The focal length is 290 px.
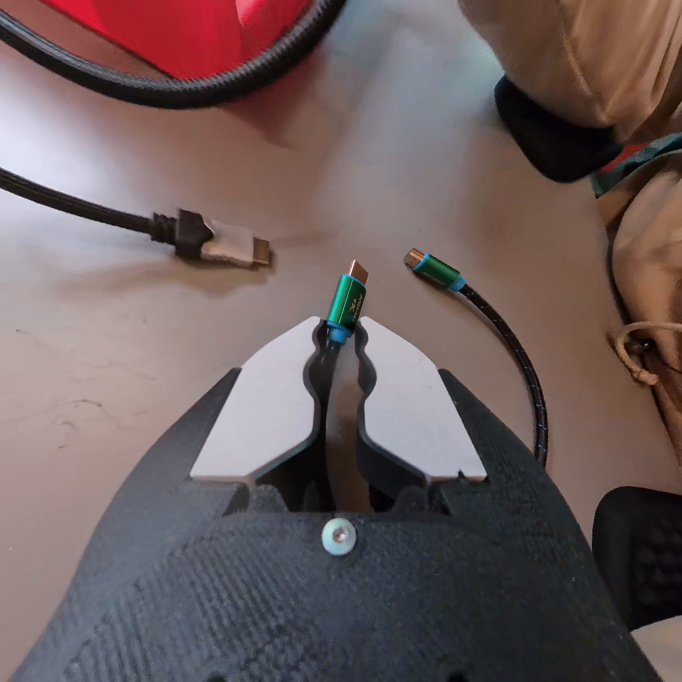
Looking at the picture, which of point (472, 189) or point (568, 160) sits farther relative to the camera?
point (568, 160)

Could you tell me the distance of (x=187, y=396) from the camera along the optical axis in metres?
0.14

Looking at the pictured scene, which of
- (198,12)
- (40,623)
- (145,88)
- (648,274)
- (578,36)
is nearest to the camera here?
(145,88)

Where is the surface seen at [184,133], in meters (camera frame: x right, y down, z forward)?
(-0.090, -0.120, 0.166)

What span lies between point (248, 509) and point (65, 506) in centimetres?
10.7

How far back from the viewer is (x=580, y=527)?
198 millimetres

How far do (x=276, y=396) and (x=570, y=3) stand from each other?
0.32m

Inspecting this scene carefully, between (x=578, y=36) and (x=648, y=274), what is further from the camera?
(x=648, y=274)

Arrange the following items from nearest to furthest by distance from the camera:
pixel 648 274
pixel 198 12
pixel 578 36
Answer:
1. pixel 198 12
2. pixel 578 36
3. pixel 648 274

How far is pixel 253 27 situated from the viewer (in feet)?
0.46

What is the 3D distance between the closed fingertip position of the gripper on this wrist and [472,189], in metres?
0.19

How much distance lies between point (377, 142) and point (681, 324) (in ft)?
0.95

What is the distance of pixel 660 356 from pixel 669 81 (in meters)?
0.23

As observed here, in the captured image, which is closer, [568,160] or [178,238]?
[178,238]

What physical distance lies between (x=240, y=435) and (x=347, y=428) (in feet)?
0.31

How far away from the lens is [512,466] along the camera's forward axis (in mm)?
66

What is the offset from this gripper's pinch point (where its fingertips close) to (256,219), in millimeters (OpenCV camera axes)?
(-50, -63, 25)

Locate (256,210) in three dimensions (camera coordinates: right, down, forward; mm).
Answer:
(-50, -77, 170)

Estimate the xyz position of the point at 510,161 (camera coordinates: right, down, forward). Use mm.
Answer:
(159, -168, 269)

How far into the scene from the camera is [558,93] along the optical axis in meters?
0.24

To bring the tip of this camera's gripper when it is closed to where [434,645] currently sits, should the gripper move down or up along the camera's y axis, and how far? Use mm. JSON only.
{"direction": "down", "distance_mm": 50}

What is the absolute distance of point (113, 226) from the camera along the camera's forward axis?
142 millimetres

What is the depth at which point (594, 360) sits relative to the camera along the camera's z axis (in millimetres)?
245

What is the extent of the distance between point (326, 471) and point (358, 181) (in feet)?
0.62

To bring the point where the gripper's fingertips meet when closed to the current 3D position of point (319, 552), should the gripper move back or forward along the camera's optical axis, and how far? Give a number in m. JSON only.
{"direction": "back", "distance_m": 0.096}

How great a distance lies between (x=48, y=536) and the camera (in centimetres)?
11.0

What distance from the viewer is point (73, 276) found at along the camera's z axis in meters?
0.13
